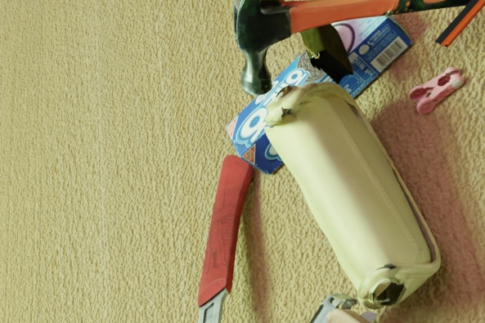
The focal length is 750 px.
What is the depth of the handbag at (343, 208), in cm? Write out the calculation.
Edge pixels: (287, 86), (406, 298)
Real span ≈ 22.6 cm
Apparent span = √((406 − 287)² + (298 − 86)²) = 243 px
Depth = focal length × real span ÷ apparent span = 750 × 22.6 ÷ 243 = 69.8 cm
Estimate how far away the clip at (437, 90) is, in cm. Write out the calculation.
Edge pixels: (416, 108), (465, 78)
Real span ≈ 5.9 cm
Apparent span = √((465 − 416)² + (108 − 78)²) = 57 px
Depth = focal length × real span ÷ apparent span = 750 × 5.9 ÷ 57 = 77.6 cm
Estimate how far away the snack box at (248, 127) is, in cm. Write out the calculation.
Edge pixels: (240, 157), (392, 19)
Real span ≈ 22.9 cm
Apparent span = √((392 − 240)² + (157 − 19)²) = 205 px
Depth = focal length × real span ÷ apparent span = 750 × 22.9 ÷ 205 = 83.8 cm
